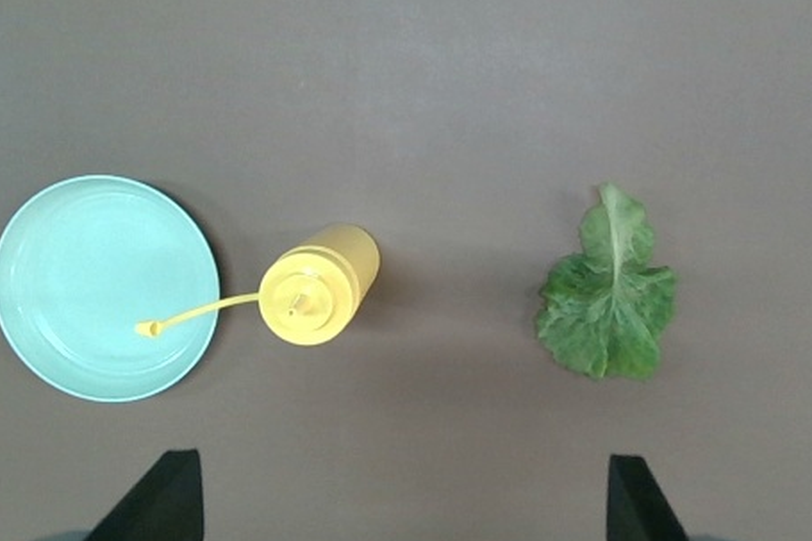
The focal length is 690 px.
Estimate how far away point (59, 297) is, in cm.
61.1
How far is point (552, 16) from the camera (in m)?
0.584
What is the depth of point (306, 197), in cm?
60.4
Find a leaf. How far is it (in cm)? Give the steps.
Pixel: (607, 297)
Edges: (585, 376), (637, 200)
Span in pixels = √((637 − 585)² + (376 − 200)²) = 184 px
Actual span ≈ 16.1 cm
Depth = focal length × actual span / span in pixels = 690 × 16.1 / 184 = 60.4 cm
